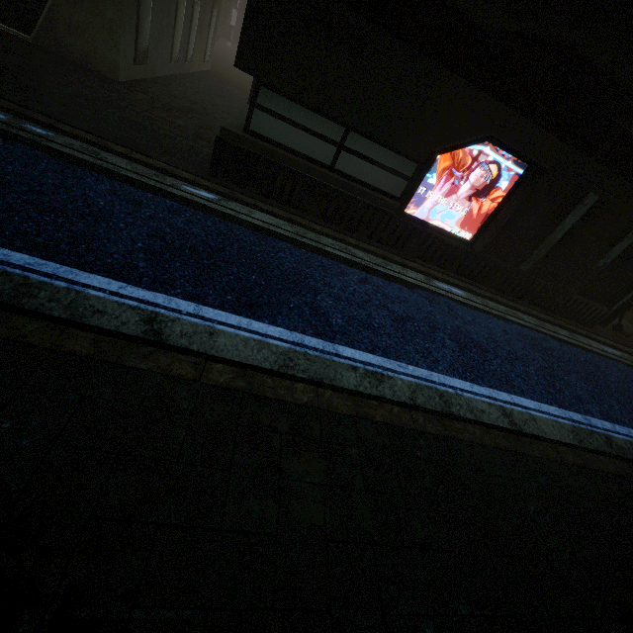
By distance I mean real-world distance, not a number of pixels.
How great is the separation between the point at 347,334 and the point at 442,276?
4.70 meters

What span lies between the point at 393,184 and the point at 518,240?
360 centimetres

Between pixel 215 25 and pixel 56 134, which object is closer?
pixel 56 134

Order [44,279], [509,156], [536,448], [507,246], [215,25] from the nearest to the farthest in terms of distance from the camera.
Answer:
1. [44,279]
2. [536,448]
3. [509,156]
4. [507,246]
5. [215,25]

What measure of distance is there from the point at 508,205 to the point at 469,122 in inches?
84.8

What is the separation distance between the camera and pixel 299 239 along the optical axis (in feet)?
20.8

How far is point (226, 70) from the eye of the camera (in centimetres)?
2131

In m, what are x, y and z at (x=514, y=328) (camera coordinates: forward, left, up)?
(7.54, -4.72, -0.29)

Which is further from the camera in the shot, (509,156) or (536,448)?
(509,156)

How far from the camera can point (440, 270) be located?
8.36 m

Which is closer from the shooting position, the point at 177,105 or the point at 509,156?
the point at 509,156

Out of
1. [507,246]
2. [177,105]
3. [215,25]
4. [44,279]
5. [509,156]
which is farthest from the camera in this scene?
[215,25]

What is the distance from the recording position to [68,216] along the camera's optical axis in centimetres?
407

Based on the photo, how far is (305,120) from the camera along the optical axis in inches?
258

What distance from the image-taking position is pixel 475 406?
4.59 meters

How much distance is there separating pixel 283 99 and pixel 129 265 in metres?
4.75

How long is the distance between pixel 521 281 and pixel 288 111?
748 centimetres

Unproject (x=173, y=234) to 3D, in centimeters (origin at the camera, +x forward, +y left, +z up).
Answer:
(470, 212, 121)

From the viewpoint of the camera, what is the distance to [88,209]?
4336 mm

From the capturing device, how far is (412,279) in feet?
23.8

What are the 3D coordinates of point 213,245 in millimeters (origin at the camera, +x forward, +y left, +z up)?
(4918, 1606, 1099)

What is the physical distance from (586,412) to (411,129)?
6.38 m

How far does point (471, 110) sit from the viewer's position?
6.26m
